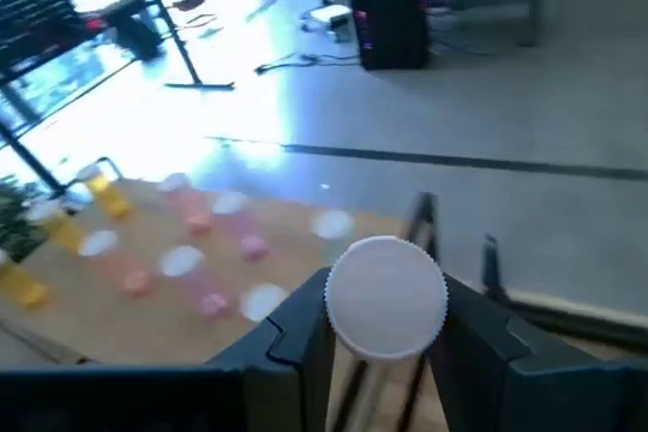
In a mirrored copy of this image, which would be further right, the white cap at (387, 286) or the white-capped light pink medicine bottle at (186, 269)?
the white-capped light pink medicine bottle
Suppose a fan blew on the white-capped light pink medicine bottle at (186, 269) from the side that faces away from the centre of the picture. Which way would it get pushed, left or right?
right
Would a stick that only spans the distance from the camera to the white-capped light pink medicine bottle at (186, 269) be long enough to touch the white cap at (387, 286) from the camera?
yes
